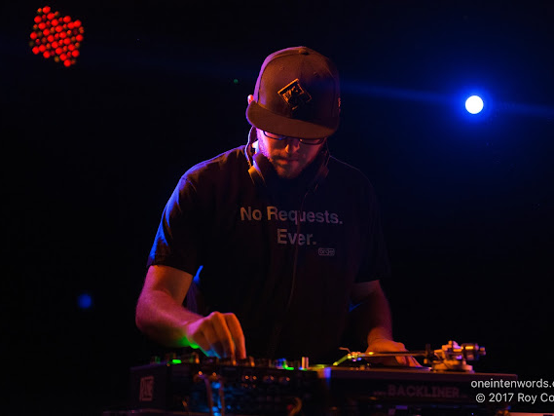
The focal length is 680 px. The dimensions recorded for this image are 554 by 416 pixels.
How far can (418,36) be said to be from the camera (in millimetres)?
5215

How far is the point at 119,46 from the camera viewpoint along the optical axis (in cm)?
454

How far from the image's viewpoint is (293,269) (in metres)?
2.86

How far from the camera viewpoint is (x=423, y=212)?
209 inches

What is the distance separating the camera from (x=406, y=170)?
5.31 metres

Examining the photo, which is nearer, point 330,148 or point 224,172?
point 224,172

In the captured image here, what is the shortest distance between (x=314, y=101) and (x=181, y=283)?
0.90 meters

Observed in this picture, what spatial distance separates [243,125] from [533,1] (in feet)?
7.85

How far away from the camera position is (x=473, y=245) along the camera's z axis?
5.31 m

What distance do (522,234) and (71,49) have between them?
3.59m

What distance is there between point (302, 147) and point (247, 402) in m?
1.38

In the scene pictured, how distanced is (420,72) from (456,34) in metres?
0.40

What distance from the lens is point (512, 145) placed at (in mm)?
5378

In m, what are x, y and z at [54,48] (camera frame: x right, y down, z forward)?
(-1.43, -1.03, 4.38)

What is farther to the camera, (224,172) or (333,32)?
(333,32)

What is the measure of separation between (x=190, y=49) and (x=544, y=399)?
3.14 metres

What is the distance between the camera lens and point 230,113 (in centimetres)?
481

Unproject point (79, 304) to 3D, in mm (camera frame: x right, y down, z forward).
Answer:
(-1291, 629, 4449)

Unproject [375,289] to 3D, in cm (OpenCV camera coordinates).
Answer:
(46, 39, 321)

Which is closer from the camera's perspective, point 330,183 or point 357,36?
point 330,183

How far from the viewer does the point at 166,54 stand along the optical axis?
15.2 feet
